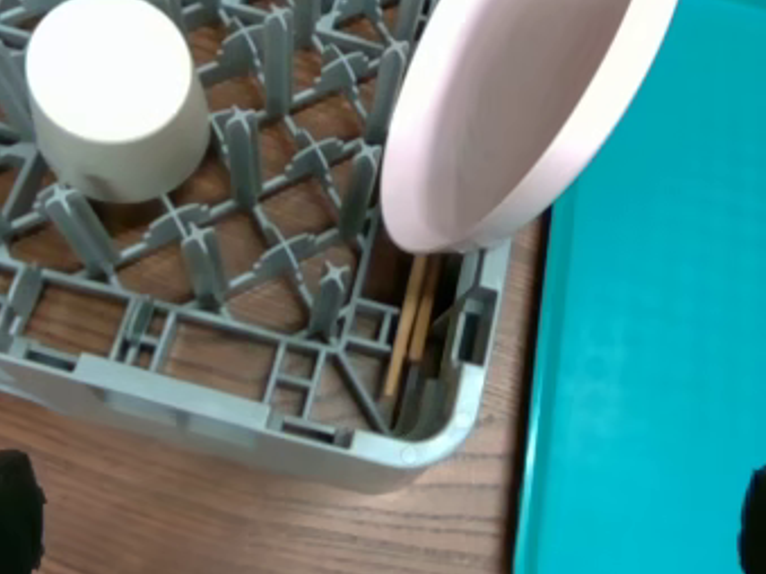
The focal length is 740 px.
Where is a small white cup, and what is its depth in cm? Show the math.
Location: (118, 102)
Endpoints: (32, 110), (199, 84)
Size in pixels = √((199 - 32)² + (110 - 84)²) = 169 px
Physical size ≈ 5.8 cm
Distance from the camera = focal length · physical size / size in pixels = 740 · 5.8 / 169 = 25.4 cm
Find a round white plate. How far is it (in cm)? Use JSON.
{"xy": [552, 16], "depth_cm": 30.5}
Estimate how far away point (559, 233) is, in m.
0.385
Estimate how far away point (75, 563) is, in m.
0.309
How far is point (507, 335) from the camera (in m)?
0.372
